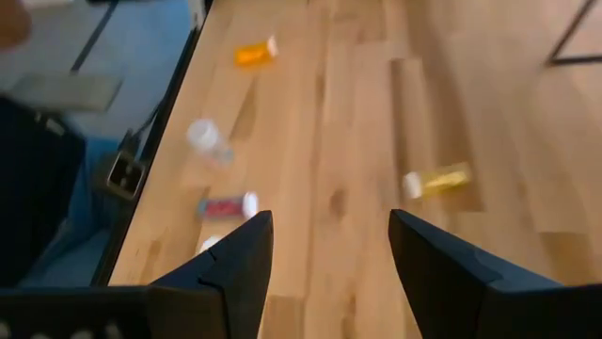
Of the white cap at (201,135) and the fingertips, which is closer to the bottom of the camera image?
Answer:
The fingertips are nearer the bottom of the camera image than the white cap at (201,135).
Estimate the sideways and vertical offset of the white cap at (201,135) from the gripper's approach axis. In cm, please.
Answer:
Aligning the claw with the white cap at (201,135) in gripper coordinates takes 12.7 centimetres left and 2.6 centimetres down.
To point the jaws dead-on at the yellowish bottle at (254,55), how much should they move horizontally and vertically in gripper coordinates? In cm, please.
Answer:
Move the gripper 9.2 centimetres left and 5.7 centimetres up.
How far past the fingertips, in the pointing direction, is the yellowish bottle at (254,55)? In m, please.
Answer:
Close to 0.399 metres.
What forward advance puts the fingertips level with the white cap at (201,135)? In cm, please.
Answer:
23.1 centimetres in the pointing direction.
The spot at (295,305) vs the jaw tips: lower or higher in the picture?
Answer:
In the picture, the spot at (295,305) appears lower than the jaw tips.
